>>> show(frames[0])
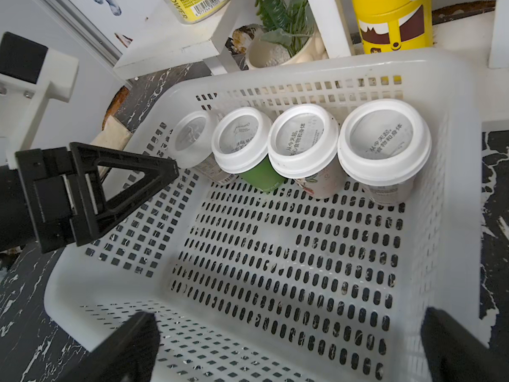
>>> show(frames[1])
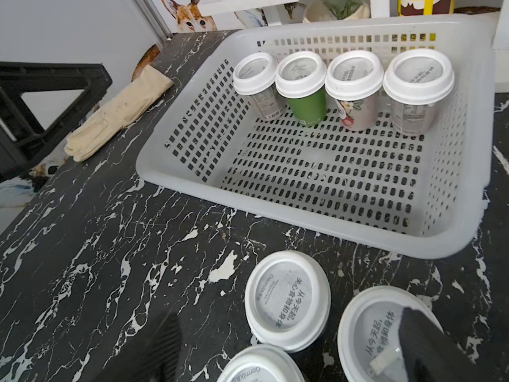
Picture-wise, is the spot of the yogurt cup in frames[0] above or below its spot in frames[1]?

Above

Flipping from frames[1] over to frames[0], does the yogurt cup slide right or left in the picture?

Right

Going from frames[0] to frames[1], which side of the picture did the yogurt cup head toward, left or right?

Left

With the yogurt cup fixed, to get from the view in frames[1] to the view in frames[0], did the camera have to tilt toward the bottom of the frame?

Yes

